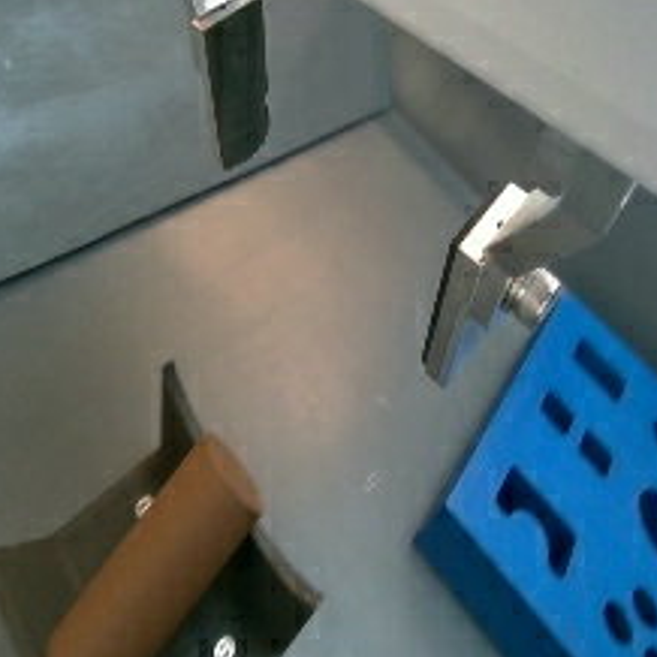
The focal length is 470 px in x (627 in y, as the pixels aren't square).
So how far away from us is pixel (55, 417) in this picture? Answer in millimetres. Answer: 290
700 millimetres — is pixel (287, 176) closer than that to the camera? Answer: yes
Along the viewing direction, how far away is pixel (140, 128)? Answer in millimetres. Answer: 376
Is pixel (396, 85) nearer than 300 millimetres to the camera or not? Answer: no
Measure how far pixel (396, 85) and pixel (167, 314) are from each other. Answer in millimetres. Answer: 377
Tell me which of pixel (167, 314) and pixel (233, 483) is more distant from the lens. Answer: pixel (167, 314)
